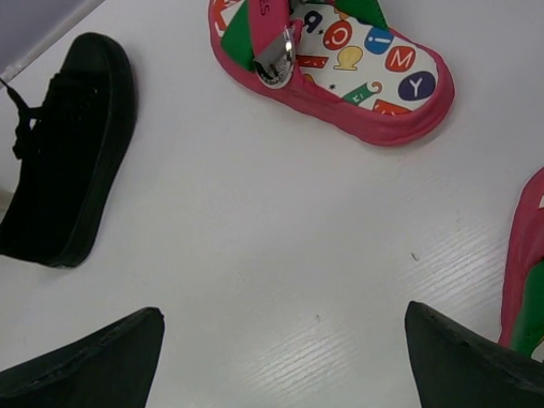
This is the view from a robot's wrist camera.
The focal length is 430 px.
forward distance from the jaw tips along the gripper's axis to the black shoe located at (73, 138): 27.7 centimeters.
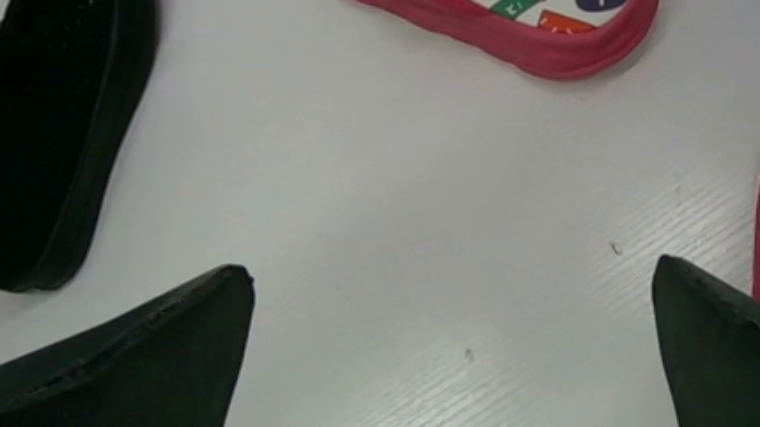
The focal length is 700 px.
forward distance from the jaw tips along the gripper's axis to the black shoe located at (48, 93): 22.8 centimeters.
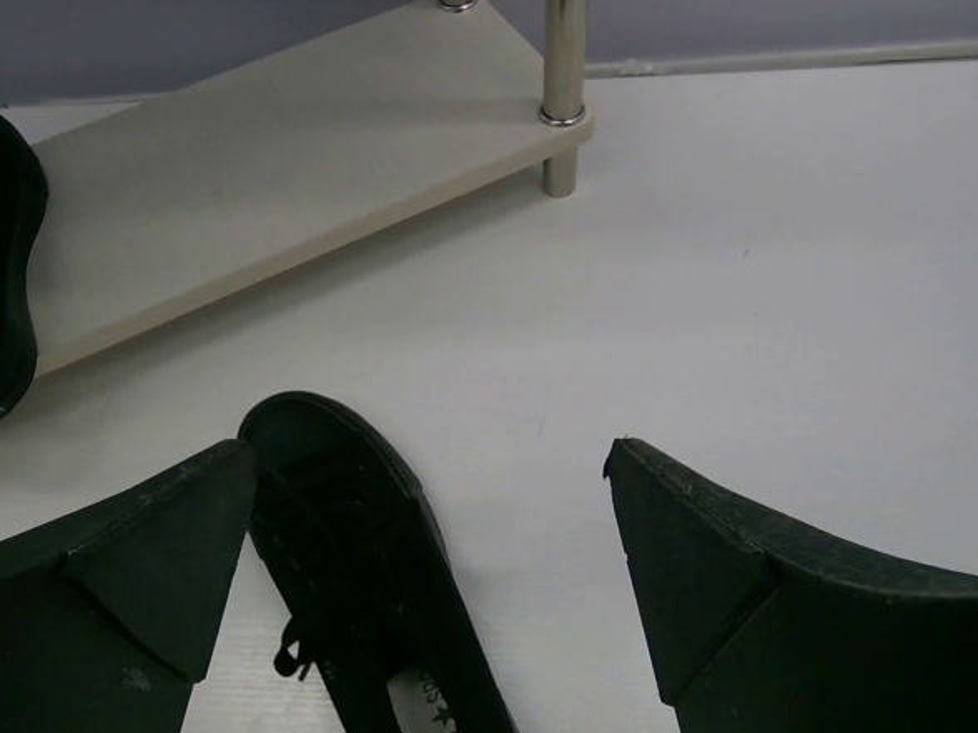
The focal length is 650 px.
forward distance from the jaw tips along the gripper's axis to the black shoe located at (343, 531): 5.6 centimeters.
